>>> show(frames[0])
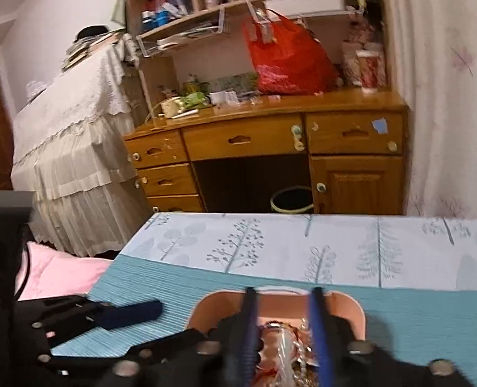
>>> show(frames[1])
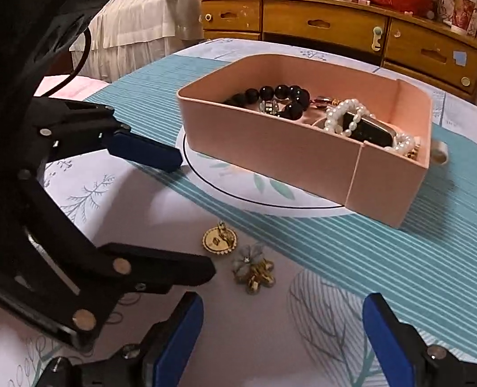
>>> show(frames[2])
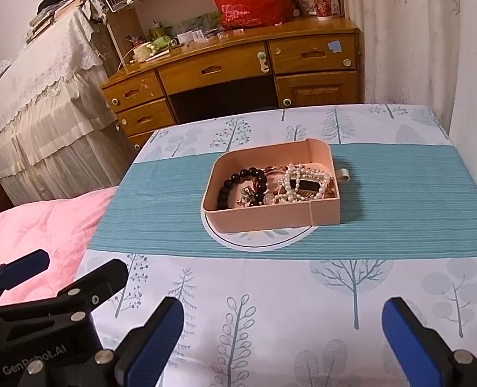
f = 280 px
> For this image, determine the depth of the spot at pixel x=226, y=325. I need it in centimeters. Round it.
28 cm.
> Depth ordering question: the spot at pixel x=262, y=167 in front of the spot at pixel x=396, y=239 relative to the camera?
No.
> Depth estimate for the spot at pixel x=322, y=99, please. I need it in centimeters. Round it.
106 cm.
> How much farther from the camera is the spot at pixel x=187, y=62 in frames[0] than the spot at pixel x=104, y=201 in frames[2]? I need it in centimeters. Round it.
69 cm.
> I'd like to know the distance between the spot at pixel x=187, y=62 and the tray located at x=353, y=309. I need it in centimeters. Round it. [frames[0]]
156 cm.
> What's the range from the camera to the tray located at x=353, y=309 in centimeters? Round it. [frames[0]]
23 cm.
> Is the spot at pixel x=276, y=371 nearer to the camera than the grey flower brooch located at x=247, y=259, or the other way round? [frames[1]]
The spot at pixel x=276, y=371.
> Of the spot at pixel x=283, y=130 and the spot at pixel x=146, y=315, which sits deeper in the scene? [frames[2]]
The spot at pixel x=283, y=130.
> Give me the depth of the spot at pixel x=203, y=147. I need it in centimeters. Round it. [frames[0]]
108 cm.
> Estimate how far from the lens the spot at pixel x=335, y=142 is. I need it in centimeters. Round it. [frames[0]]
87 cm.
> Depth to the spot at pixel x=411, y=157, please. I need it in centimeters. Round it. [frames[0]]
79 cm.
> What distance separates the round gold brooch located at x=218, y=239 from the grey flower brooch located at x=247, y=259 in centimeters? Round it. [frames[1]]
2 cm.
